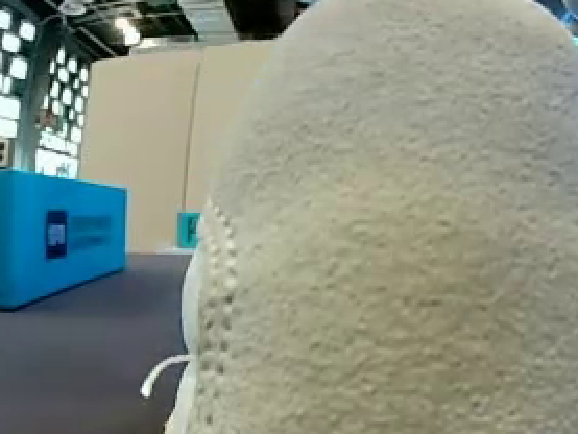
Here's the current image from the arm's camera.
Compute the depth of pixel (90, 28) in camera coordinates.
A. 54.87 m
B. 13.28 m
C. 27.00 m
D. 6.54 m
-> D
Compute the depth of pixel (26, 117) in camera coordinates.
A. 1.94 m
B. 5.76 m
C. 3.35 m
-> B
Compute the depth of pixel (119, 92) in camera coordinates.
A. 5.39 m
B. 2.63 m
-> B
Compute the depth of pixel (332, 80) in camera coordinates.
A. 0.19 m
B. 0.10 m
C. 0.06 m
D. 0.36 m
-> C
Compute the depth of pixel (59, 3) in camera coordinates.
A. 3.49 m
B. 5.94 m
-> B
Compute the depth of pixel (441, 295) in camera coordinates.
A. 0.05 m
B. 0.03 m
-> A
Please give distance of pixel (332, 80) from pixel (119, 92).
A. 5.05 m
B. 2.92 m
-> B
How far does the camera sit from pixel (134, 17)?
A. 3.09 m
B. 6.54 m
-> B
